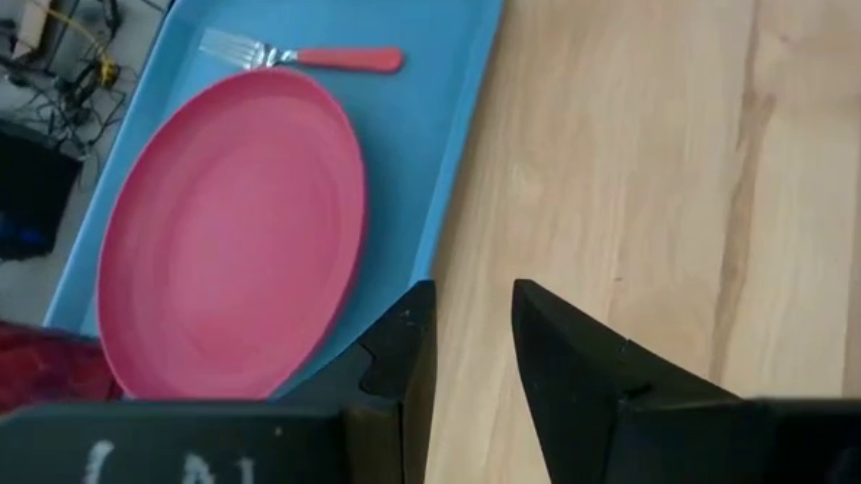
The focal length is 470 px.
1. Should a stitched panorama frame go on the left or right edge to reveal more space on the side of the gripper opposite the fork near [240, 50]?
right
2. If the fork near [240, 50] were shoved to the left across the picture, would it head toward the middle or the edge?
the edge
